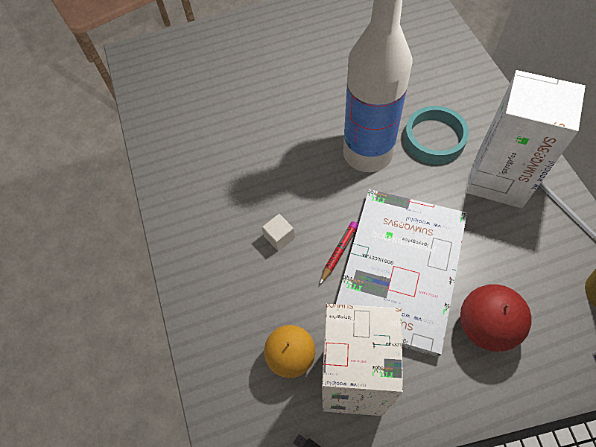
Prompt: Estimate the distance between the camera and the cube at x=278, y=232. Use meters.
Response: 0.664 metres, roughly.

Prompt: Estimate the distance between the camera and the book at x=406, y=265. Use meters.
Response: 0.647 metres, roughly.

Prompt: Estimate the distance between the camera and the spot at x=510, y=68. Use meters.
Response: 1.251 metres, roughly.

